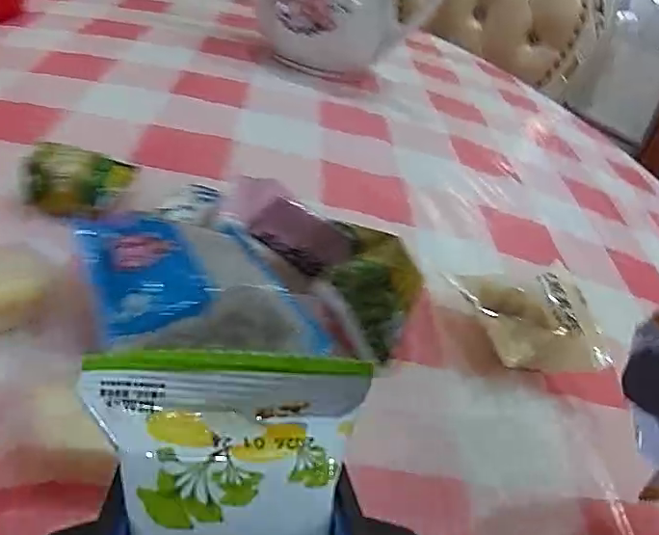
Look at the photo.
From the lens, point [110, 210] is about 10.6 inches away.
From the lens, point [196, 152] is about 13.4 inches away.
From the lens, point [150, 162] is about 12.5 inches away.
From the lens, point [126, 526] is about 3.6 inches away.
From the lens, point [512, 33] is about 45.6 inches away.
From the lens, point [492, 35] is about 46.3 inches away.
